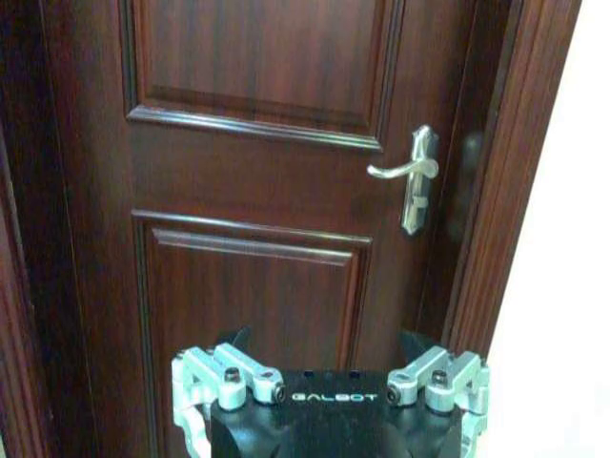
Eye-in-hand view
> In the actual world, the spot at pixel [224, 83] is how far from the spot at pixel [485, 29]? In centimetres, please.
approx 38.8 centimetres
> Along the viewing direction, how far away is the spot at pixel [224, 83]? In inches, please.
That's 19.3 inches.
